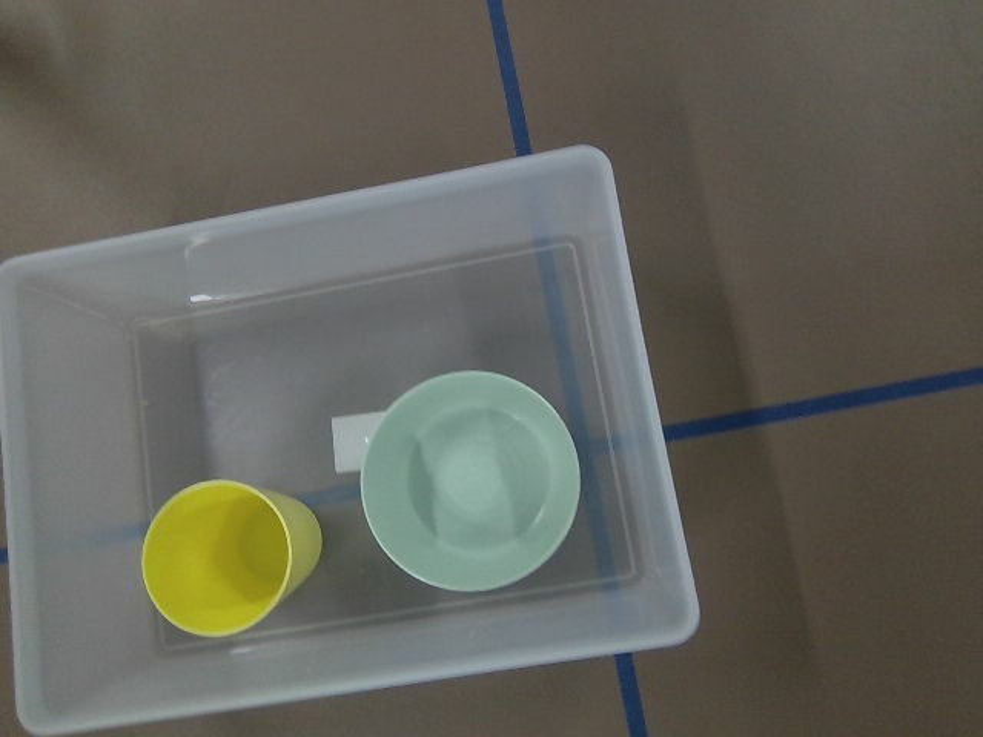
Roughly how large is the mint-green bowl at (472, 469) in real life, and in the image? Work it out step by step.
True size ≈ 11.9 cm
Edge pixels: (470, 372), (470, 590)
Size in the image = 590 - 372 = 218 px
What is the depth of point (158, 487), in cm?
45.0
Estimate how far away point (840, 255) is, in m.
0.434
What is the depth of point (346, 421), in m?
0.446
